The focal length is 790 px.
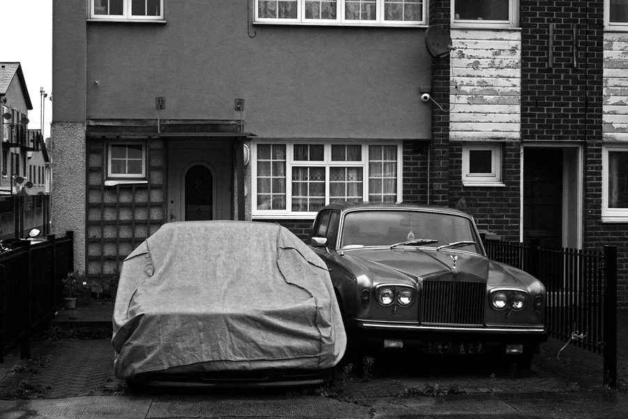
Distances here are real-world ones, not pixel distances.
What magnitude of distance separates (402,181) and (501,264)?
5052 millimetres

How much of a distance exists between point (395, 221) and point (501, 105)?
5.36 meters

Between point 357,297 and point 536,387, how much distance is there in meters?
1.82

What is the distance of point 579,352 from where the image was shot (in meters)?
9.17

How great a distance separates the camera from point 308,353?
6547 mm

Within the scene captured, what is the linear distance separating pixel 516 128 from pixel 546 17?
195cm

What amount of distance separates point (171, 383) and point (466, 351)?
2.78m

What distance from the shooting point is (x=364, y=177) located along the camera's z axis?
13359 millimetres

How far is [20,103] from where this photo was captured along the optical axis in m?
67.0

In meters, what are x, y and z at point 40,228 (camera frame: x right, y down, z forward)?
(-14.03, 0.95, 40.59)

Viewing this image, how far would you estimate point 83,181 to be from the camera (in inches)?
504

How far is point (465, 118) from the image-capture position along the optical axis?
1334 centimetres

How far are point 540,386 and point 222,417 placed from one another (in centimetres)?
310

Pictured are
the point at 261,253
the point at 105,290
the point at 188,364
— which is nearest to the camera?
the point at 188,364

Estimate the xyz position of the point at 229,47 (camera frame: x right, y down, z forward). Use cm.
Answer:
(-138, -265, 1302)

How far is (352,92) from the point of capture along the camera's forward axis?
520 inches

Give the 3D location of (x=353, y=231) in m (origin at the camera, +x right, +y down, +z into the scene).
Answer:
(0.44, 0.24, 8.81)

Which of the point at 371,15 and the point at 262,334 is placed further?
the point at 371,15

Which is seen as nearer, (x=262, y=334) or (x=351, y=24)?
(x=262, y=334)

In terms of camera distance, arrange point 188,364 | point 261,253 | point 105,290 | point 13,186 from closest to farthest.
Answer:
point 188,364 < point 261,253 < point 105,290 < point 13,186

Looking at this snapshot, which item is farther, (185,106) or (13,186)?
(13,186)

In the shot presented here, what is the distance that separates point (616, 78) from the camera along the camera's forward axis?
44.8ft

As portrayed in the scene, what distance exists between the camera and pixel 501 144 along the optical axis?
1353 centimetres
